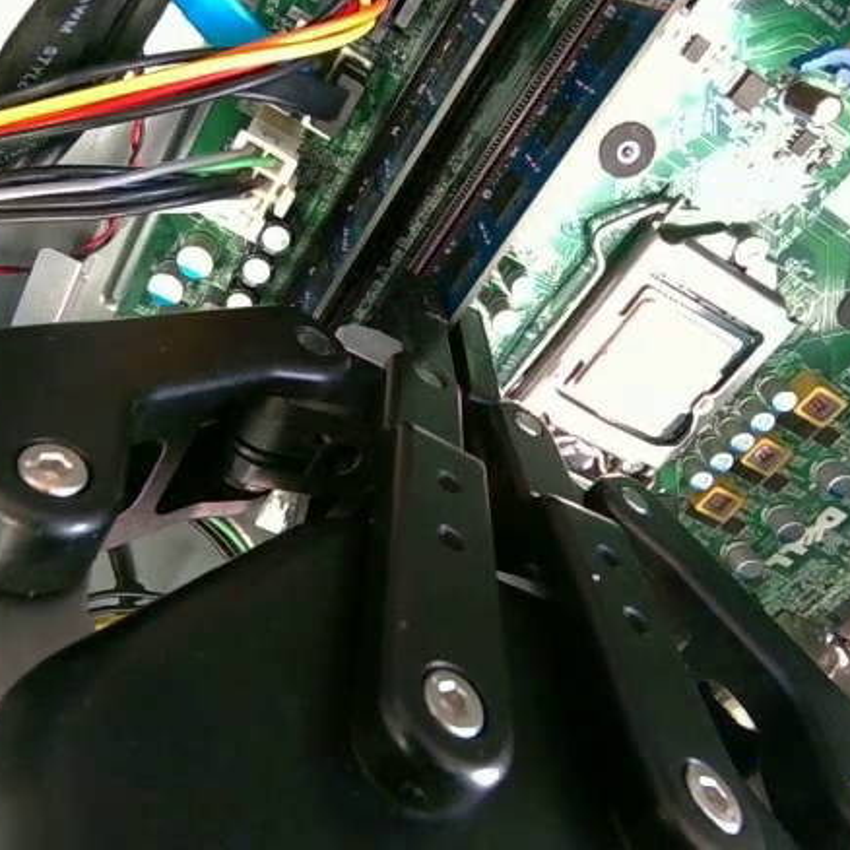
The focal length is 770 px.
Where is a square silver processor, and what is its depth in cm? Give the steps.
Position in the image: (674, 330)
Edge pixels: (590, 443), (726, 262)
Span in pixels = sqrt((726 - 590)**2 + (443 - 262)**2) = 226 px
Real span ~ 5.5 cm
Distance from the camera = focal length * real span / span in pixels = 770 * 5.5 / 226 = 18.7 cm
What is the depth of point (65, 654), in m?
0.064
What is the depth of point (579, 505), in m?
0.116
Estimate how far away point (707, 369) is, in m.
0.186
